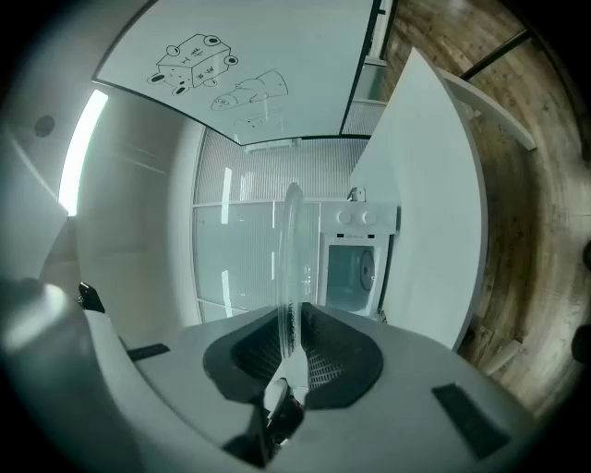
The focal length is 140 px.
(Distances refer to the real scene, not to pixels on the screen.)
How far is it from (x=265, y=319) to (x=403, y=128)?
542 mm

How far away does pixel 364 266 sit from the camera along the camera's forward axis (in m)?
0.595

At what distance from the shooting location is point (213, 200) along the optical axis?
1.346 m

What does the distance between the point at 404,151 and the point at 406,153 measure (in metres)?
0.019

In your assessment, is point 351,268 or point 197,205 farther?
point 197,205

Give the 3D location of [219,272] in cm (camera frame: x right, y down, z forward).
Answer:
(-82.4, 38.3, 136.7)

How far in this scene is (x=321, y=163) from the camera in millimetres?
1145

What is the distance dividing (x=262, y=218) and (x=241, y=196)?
323mm

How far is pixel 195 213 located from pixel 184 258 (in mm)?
571

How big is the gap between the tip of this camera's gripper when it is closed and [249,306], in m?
1.462

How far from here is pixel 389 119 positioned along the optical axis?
35.2cm

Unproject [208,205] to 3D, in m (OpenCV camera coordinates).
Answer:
(-0.951, -0.334, 1.351)

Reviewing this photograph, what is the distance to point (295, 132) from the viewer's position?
0.954 meters

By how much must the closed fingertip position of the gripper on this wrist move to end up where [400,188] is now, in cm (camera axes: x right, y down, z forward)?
(33.4, -20.2, 26.1)

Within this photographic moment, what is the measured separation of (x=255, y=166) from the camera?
125.0cm

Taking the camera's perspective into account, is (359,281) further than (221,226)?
No

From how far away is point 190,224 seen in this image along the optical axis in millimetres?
1388

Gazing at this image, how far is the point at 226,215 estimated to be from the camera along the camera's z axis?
1316mm

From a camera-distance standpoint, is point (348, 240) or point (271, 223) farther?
point (271, 223)

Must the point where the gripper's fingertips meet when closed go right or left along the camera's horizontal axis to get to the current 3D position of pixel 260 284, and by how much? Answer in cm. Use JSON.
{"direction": "left", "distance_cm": 33.2}

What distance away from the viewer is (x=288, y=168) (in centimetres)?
119.5

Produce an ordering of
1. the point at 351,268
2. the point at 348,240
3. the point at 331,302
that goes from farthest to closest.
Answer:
the point at 351,268
the point at 331,302
the point at 348,240

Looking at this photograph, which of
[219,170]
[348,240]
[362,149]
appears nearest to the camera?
[348,240]

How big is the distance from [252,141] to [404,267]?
139.0cm

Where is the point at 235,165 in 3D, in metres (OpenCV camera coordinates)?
(-0.621, -0.729, 1.288)

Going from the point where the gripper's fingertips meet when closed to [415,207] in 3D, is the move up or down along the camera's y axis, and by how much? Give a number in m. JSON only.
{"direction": "up", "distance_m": 0.130}

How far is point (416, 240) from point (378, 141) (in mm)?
455
